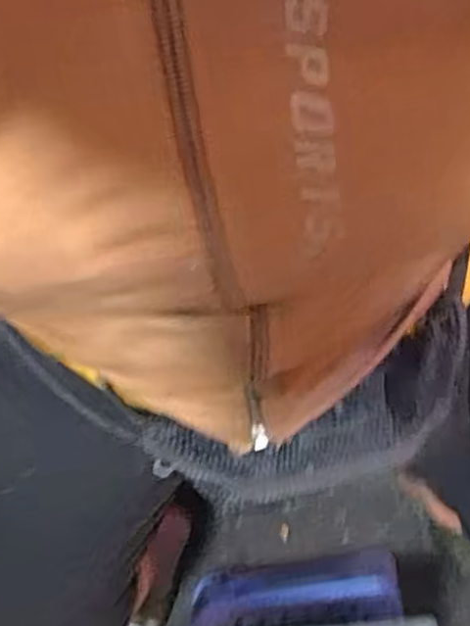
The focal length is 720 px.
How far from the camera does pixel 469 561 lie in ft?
3.42

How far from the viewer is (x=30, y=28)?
17.1 cm

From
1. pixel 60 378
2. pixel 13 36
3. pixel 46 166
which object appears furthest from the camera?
pixel 60 378

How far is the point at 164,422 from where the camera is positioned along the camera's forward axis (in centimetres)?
39.0

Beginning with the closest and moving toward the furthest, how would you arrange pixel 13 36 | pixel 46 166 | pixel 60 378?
1. pixel 13 36
2. pixel 46 166
3. pixel 60 378

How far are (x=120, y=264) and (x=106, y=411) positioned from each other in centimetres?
18.8

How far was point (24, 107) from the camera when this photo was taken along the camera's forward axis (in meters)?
0.19

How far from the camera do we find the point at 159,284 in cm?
23.6

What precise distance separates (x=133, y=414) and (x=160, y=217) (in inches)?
7.99

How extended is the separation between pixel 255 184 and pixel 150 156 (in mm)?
30

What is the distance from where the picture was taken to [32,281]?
0.773 ft

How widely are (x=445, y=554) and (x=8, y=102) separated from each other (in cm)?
104.3

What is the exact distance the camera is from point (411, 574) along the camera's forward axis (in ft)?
3.51

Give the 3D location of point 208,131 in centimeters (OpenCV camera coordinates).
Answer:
(-0.6, -4.8, 19.3)

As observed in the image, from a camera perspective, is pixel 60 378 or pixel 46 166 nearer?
pixel 46 166

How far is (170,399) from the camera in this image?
1.225 ft

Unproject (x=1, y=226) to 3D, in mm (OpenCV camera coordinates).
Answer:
(-66, -24, 216)

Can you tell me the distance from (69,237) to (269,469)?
0.684 ft

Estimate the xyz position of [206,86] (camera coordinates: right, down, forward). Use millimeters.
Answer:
(-6, -57, 184)

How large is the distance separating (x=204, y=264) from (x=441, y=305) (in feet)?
0.68

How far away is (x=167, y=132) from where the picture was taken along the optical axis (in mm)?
192

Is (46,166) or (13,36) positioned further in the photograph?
(46,166)
